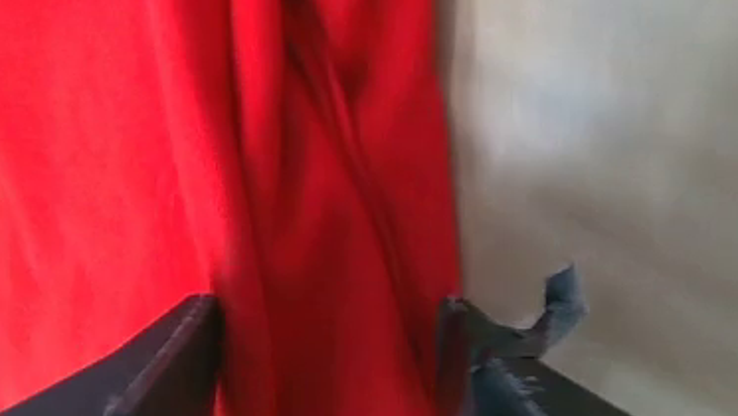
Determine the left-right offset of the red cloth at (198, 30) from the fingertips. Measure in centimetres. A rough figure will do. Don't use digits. two centimetres to the left
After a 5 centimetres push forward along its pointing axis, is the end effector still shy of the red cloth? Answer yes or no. no
